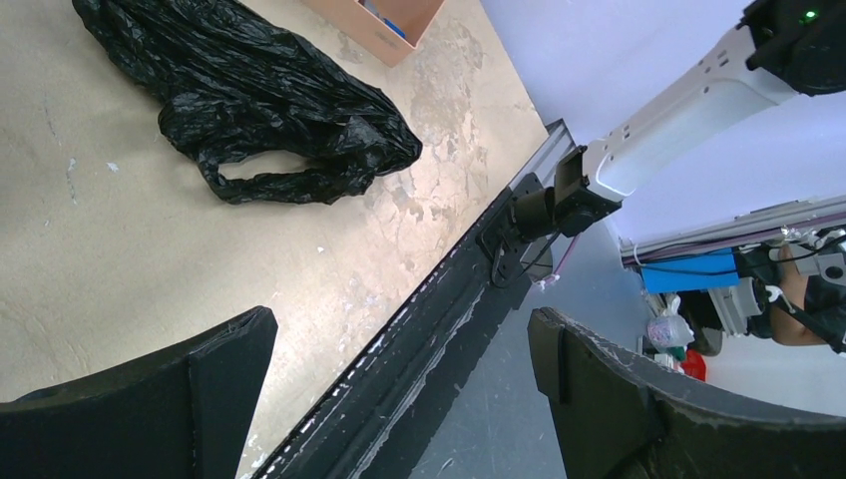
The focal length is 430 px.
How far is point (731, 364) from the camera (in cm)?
292.6
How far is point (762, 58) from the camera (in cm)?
31.4
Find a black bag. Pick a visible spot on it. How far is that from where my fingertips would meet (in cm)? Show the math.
Where the fingertips would meet: at (406, 316), depth: about 14.8 cm
Black bag: at (256, 95), depth: about 31.1 cm
Ahead = object depth - fingertip depth = 31.1 - 14.8 = 16.3 cm
Right of the fingertips: about -11.8 cm
Down from the fingertips: about -13.3 cm
Straight-line distance = sqrt(ahead^2 + right^2 + down^2) = sqrt(16.3^2 + (-11.8)^2 + (-13.3)^2) = 24.1 cm
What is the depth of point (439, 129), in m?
0.55
